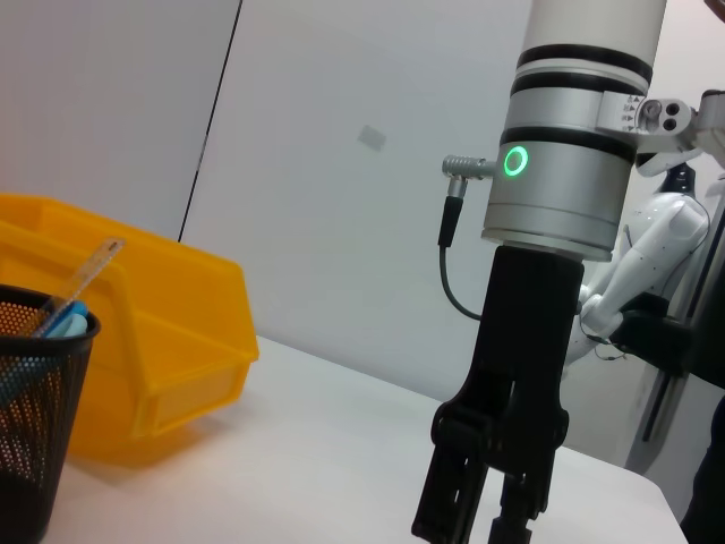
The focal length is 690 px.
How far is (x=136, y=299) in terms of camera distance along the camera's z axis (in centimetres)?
53.4

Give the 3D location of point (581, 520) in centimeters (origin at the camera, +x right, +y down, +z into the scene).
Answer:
(18.0, 19.5, 55.3)

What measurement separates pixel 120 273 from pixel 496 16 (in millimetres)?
553

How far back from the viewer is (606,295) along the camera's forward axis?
180.9 cm

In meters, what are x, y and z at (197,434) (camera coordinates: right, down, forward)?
(-0.113, 0.115, 0.499)

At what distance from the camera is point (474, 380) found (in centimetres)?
30.7

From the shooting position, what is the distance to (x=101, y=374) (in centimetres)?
39.7

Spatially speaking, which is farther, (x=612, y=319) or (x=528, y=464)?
(x=612, y=319)

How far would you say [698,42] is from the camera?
2.176 m

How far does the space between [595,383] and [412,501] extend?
196.0 cm

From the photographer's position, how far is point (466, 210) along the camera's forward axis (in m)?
0.782

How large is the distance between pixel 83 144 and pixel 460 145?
40.2cm

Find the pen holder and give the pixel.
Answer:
(34, 421)

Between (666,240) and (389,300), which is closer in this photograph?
(389,300)

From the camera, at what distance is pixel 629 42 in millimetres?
277

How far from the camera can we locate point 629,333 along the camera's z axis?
73.36 inches

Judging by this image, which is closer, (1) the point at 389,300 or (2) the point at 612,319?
(1) the point at 389,300

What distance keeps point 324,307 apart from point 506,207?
0.540m
